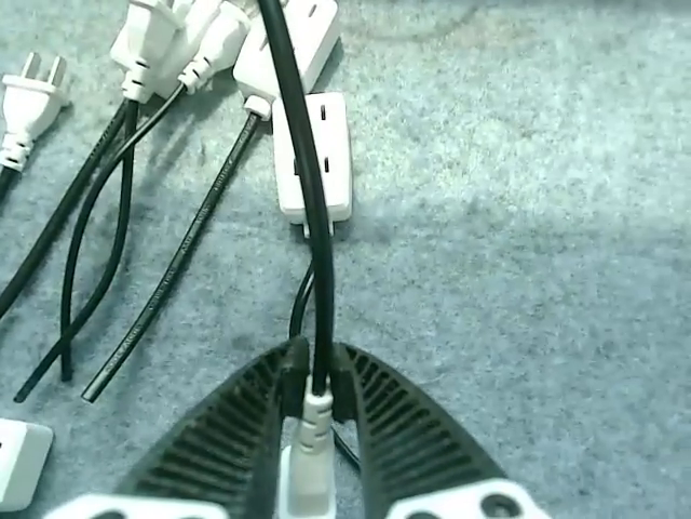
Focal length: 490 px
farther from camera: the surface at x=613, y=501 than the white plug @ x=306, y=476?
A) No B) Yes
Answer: B
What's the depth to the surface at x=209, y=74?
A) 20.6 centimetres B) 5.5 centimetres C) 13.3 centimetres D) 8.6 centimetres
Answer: A
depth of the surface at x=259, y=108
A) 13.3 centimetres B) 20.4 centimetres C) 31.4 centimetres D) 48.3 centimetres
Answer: B
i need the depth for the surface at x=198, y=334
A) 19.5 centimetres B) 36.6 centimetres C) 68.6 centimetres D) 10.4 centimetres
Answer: A
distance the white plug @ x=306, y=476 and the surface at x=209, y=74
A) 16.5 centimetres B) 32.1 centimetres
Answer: A
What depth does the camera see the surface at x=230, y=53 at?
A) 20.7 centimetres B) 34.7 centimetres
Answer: A
